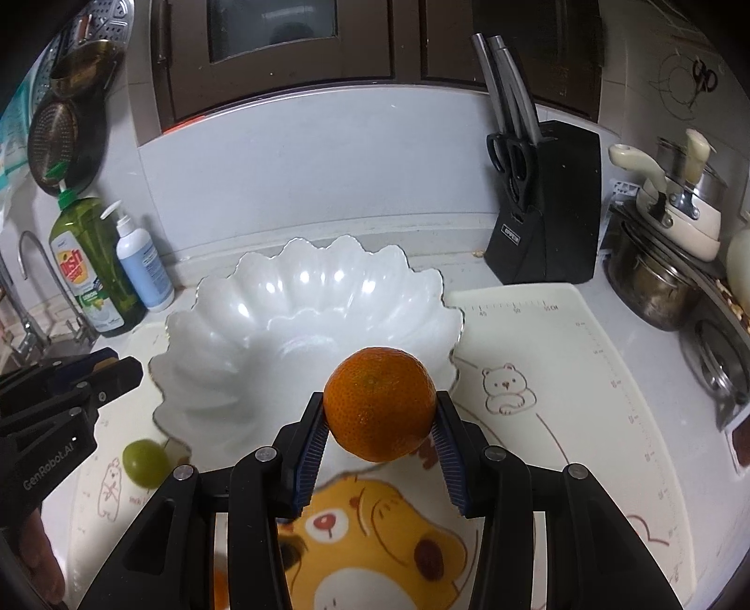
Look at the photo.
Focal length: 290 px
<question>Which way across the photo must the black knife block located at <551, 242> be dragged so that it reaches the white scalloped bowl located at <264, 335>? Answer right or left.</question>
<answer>Left.</answer>
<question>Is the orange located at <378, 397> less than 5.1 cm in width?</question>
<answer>Yep.</answer>
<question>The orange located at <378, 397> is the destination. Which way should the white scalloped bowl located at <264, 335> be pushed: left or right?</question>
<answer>Right.</answer>
